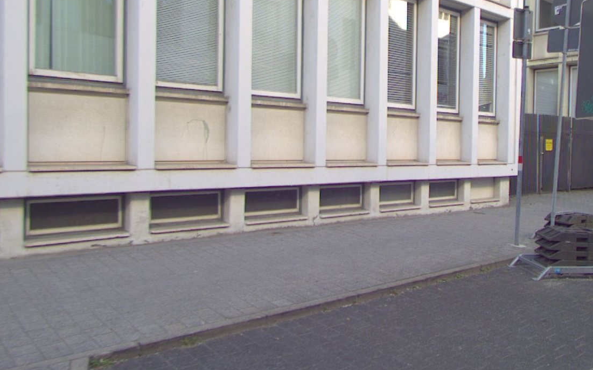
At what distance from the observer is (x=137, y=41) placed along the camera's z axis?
631 cm

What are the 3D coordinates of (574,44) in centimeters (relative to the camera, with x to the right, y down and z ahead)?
(401, -194, 726)

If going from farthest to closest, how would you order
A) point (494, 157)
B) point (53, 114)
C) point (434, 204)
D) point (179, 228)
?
point (494, 157) → point (434, 204) → point (179, 228) → point (53, 114)

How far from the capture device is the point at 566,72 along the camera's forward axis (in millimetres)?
7373

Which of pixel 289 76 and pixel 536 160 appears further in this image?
pixel 536 160

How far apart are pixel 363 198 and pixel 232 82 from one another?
3.06 metres

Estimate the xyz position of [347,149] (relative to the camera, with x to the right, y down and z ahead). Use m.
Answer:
(0.84, -0.56, 8.59)

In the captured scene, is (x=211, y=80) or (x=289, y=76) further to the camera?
(x=289, y=76)

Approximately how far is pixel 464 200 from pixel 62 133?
23.7ft

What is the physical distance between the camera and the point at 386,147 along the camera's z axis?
875cm

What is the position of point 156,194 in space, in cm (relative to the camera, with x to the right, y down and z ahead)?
(-172, 10, 689)

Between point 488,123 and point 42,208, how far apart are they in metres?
8.34

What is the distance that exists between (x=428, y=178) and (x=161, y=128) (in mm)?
5028

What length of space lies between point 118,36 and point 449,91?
629 centimetres

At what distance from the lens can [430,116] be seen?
30.9ft

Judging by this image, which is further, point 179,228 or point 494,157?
point 494,157

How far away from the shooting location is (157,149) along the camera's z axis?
6.78 metres

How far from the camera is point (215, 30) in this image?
23.7 feet

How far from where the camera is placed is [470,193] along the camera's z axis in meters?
10.4

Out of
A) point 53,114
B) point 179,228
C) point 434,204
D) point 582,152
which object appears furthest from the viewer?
point 582,152

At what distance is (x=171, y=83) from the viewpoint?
6.87m

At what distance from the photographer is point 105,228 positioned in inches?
256

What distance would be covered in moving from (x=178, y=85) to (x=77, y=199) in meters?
1.77
